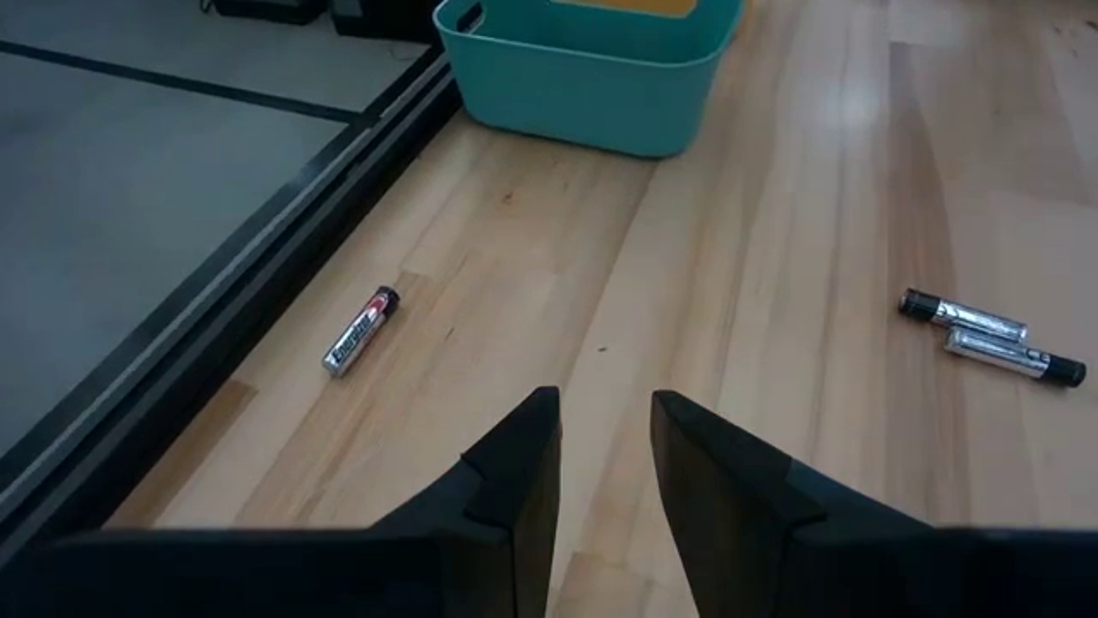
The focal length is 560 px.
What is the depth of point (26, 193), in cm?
166.4
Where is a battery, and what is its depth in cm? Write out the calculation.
Location: (383, 302)
Edge pixels: (328, 372), (393, 290)
Size in the image = √((393 - 328)² + (372 - 290)²) = 105 px
Real size ≈ 4.4 cm
Depth = focal length · real size / size in the image = 560 · 4.4 / 105 = 23.5 cm
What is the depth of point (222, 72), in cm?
207.6
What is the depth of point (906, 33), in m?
0.383
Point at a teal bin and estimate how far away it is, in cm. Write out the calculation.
Location: (580, 74)
Edge pixels: (457, 78), (711, 78)
Size in the image = 711 - 457 = 254 px
Real size ≈ 13.4 cm
Depth = focal length · real size / size in the image = 560 · 13.4 / 254 = 29.5 cm
